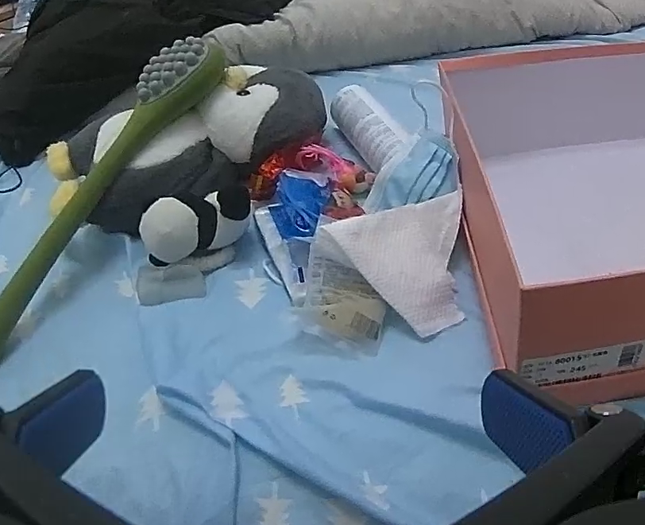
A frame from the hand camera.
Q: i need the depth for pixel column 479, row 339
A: It's about 44.5 cm away.
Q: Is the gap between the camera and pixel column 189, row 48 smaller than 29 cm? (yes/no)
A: No
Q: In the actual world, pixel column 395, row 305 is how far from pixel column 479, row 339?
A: I get 7.1 cm.
